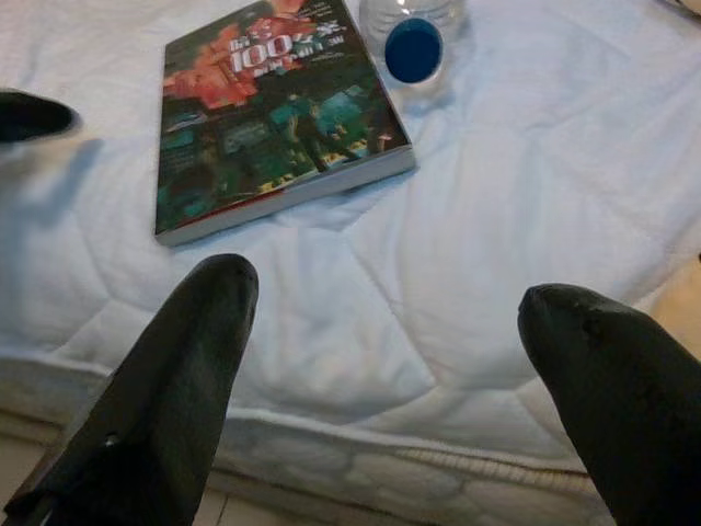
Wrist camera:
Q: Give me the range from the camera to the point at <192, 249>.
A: The depth is 0.253 m.
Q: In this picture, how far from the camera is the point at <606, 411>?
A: 0.073 m.
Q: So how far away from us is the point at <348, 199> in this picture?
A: 0.234 m, roughly.
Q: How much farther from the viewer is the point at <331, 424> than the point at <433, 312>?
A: The point at <331, 424> is 0.039 m farther back.
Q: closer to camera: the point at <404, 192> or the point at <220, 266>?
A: I'd say the point at <220, 266>.
